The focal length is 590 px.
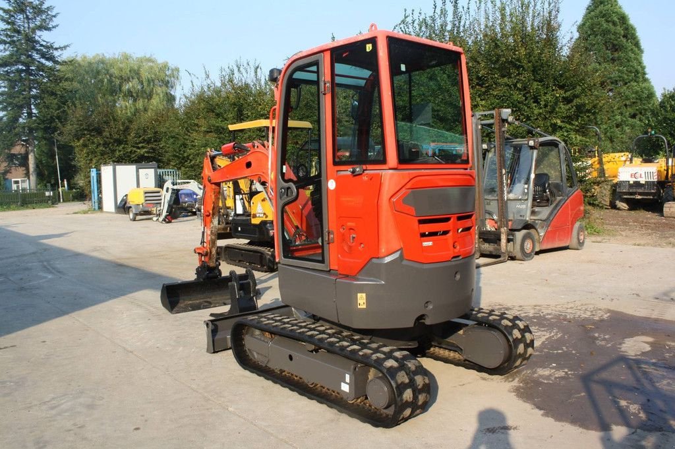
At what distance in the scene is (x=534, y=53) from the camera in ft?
48.3

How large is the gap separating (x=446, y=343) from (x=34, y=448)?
136 inches

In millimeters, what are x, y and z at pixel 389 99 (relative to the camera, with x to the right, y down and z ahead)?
(397, -944, 4449)

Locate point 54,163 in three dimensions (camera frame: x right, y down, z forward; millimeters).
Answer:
(-24327, -5211, 50469)

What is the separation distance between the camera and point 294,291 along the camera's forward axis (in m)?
5.10

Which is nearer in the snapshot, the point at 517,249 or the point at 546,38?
the point at 517,249

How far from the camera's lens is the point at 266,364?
5285 millimetres

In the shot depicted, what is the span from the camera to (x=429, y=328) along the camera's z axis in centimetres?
534

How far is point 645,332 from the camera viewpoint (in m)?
6.60

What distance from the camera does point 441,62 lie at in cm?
502

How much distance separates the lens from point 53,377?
5465mm

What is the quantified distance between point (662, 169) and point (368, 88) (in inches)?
807

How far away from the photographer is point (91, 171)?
30.7m

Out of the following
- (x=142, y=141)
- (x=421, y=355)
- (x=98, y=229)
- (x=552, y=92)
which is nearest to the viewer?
(x=421, y=355)

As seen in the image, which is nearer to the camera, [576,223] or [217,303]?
[217,303]

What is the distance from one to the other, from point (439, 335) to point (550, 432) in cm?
152

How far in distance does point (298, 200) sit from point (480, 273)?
5897 millimetres

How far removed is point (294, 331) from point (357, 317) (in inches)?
26.4

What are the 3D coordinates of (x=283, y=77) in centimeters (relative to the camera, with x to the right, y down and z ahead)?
(-48, -129, 517)

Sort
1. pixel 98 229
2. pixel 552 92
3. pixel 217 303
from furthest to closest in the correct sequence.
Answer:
pixel 98 229 > pixel 552 92 > pixel 217 303

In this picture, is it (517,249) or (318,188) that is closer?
(318,188)

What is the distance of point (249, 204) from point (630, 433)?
28.9 feet

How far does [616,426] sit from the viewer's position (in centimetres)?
424
